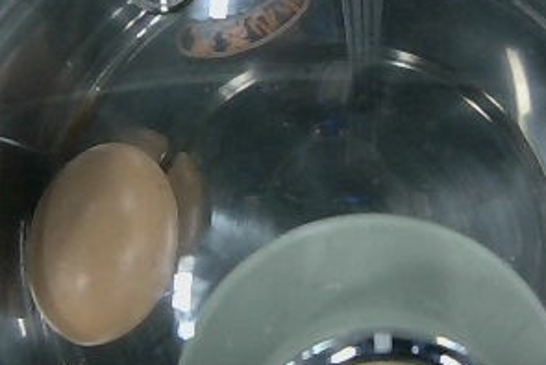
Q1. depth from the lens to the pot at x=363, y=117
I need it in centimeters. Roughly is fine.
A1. 27 centimeters

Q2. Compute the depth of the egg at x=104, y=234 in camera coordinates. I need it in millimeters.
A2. 242 millimeters

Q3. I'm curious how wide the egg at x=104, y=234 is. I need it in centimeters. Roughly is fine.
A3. 4 centimeters

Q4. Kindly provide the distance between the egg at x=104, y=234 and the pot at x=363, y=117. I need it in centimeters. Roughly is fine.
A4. 9 centimeters

